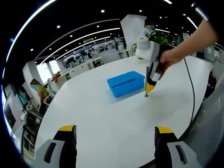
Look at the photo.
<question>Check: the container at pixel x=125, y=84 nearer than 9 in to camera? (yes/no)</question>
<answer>no</answer>
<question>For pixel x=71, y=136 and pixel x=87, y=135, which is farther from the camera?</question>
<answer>pixel x=87, y=135</answer>
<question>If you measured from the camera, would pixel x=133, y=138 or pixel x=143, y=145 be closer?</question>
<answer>pixel x=143, y=145</answer>
